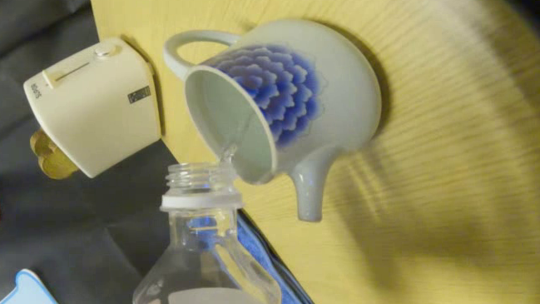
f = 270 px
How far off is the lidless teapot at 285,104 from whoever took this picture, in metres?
0.098 metres
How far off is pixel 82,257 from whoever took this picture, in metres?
0.366 metres
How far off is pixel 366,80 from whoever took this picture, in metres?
0.115 metres
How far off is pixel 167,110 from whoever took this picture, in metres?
0.400 metres
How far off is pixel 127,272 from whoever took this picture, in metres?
0.387 metres
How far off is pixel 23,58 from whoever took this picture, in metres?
0.489 metres
